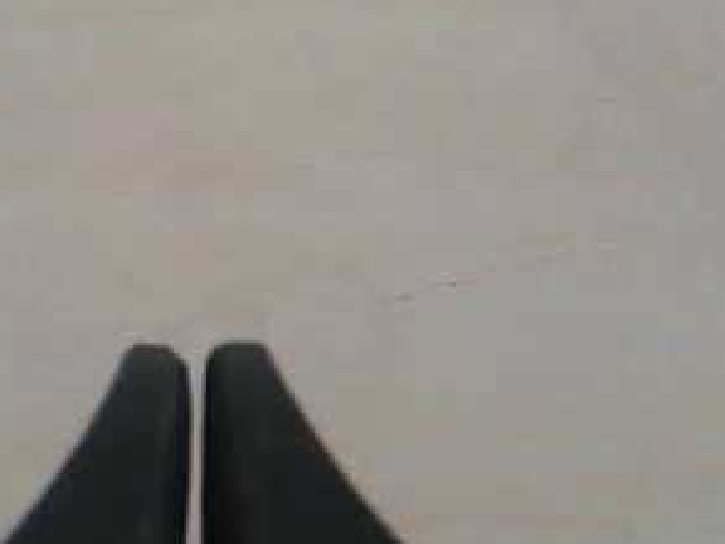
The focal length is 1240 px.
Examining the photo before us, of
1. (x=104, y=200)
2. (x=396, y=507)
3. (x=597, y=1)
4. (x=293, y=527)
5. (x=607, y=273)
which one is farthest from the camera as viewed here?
(x=597, y=1)

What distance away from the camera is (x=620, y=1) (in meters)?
0.445

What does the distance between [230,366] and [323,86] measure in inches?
12.20

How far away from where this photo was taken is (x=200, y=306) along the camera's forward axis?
0.349m

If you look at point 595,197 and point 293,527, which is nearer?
point 293,527

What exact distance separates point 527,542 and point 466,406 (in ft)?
0.126

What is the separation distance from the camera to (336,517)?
0.290ft

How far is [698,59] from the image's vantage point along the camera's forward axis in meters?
0.422

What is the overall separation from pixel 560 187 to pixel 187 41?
14.3 centimetres

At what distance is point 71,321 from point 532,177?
14.4 centimetres

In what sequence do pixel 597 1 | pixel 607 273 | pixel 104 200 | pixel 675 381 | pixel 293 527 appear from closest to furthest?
pixel 293 527
pixel 675 381
pixel 607 273
pixel 104 200
pixel 597 1

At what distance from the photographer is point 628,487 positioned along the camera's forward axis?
1.018ft

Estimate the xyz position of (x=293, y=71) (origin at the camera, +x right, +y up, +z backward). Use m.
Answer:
(-0.023, 0.068, -0.422)

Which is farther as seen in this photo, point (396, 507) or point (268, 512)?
point (396, 507)

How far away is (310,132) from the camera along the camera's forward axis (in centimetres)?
39.8

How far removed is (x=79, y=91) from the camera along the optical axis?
0.416 m

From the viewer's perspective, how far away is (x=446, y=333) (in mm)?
342

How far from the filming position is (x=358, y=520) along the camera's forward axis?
89 millimetres

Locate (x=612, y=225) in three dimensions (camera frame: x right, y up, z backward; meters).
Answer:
(0.071, 0.014, -0.369)

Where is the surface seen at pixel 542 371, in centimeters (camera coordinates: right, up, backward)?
(4.5, -2.5, -33.3)

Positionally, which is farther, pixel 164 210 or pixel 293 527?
pixel 164 210

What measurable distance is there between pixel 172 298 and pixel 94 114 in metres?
0.090

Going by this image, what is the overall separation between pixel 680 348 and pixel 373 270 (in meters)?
0.082
